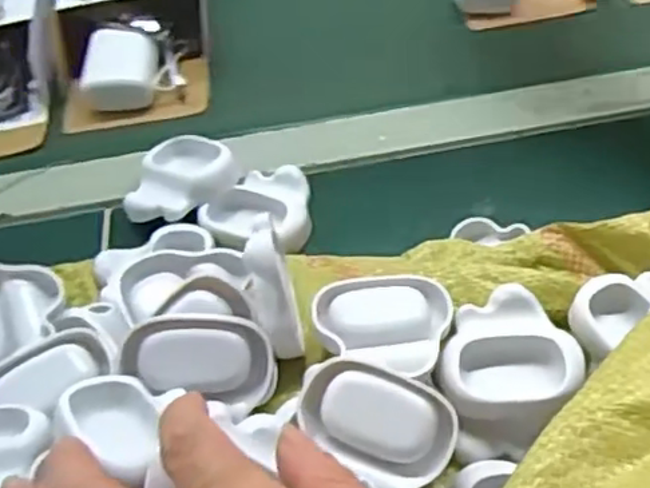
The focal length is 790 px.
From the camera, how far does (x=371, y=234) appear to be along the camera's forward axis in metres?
0.47

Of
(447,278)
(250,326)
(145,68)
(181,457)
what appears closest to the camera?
(181,457)

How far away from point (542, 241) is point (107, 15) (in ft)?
1.09

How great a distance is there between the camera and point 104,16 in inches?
21.46

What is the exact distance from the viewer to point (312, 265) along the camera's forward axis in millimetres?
427

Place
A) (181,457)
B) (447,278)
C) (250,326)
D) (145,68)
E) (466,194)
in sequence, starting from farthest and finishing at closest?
(145,68)
(466,194)
(447,278)
(250,326)
(181,457)

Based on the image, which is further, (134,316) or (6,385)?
(134,316)

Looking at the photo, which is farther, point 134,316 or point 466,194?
point 466,194

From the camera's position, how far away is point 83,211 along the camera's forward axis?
0.48 m

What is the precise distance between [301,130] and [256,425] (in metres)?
0.23

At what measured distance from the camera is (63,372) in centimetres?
35.4

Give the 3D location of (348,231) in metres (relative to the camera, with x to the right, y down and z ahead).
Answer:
(0.014, -0.007, 0.469)

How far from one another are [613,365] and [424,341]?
10.1 centimetres

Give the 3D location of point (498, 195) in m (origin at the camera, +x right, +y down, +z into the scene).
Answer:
(0.104, -0.029, 0.469)

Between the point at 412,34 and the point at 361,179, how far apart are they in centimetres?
14.6

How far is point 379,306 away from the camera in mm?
369

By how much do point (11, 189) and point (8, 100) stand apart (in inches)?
3.36

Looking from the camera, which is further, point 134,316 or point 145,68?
point 145,68

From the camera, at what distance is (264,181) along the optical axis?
18.44 inches

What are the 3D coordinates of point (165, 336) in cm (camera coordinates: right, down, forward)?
(-6.6, 3.9, 34.0)

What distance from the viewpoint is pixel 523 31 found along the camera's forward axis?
1.785 ft

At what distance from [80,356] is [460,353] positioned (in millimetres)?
166

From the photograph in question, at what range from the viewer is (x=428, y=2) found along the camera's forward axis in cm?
57.9
